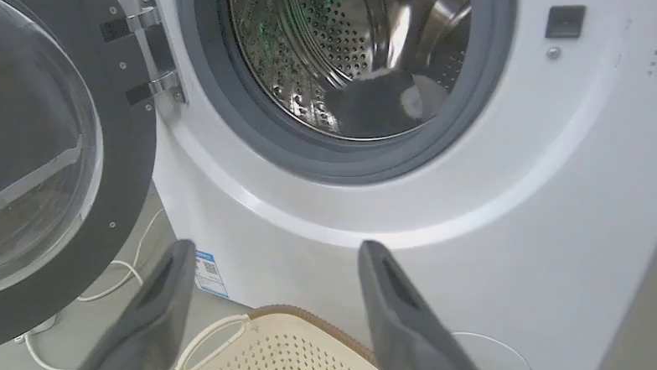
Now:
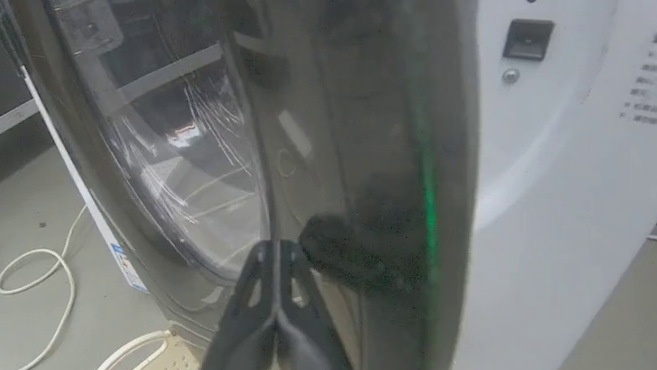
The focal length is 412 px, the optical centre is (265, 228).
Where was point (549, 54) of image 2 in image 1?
[584, 31]
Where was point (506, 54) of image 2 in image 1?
[548, 35]
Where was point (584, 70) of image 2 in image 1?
[614, 41]
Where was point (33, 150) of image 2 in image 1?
hidden
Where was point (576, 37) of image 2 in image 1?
[605, 16]
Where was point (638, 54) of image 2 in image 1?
[656, 22]
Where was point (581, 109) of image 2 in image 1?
[614, 72]
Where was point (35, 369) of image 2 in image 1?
hidden
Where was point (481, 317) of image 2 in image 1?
[542, 278]
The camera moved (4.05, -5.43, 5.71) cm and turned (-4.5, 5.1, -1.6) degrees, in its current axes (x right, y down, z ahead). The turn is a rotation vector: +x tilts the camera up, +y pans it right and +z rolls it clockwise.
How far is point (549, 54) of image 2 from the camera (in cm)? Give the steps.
Same point in image 1: (584, 31)
Lens distortion: too large to triangulate
Estimated depth ~ 22.8 cm
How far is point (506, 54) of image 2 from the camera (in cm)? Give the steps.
Same point in image 1: (548, 35)
Lens distortion: too large to triangulate
Estimated depth ~ 24.1 cm
